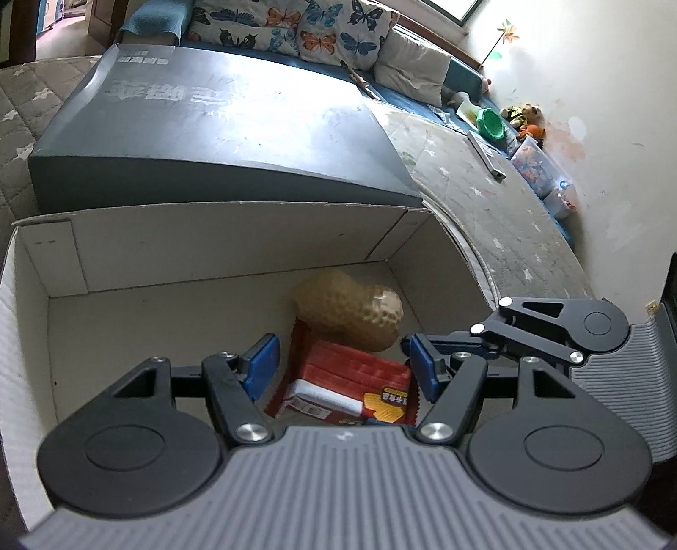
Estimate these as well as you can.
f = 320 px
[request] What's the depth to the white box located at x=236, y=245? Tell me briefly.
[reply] Estimated at 0.177 metres.
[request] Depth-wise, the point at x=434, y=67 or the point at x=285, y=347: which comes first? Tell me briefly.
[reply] It's the point at x=285, y=347.
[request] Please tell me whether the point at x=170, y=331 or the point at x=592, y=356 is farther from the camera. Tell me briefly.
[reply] The point at x=170, y=331 is further away.
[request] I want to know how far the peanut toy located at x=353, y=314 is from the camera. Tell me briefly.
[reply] 0.188 metres, roughly.
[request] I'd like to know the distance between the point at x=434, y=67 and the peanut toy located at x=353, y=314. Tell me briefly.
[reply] They're about 2.237 metres apart.
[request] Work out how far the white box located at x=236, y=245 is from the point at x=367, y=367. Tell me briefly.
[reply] approx 0.105 metres
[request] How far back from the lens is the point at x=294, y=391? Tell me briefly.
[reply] Somewhere near 0.156 metres.
